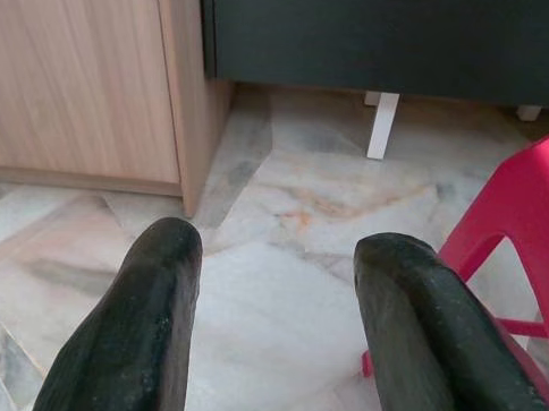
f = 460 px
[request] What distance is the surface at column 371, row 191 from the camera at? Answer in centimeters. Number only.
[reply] 100.2
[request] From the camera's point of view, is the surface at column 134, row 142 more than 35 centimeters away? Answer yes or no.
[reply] Yes.
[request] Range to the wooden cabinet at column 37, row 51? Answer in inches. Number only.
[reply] 27.3
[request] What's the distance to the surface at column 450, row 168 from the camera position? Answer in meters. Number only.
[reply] 1.077
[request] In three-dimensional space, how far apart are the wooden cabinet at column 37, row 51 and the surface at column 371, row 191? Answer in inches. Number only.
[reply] 26.9
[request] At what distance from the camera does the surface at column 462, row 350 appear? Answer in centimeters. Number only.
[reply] 6.3
